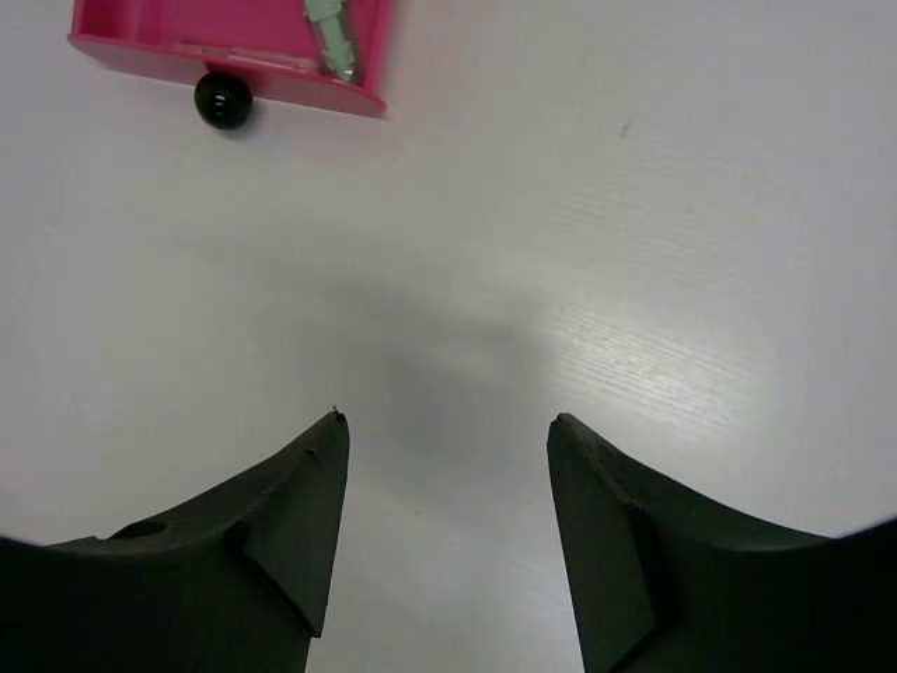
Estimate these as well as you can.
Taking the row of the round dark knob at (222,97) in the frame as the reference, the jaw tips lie below it.
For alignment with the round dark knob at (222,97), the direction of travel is left.
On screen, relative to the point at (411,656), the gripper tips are higher.
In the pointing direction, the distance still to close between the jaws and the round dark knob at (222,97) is 20.8 centimetres.
